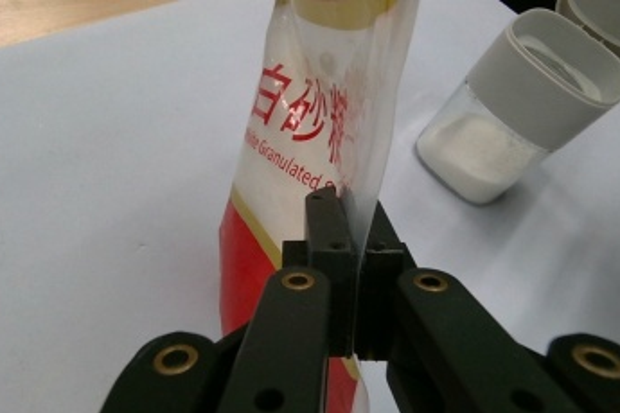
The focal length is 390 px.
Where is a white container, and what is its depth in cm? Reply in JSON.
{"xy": [547, 79], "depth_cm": 20.4}
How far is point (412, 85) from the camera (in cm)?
33.8
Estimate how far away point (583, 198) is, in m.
0.325
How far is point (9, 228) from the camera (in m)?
0.187
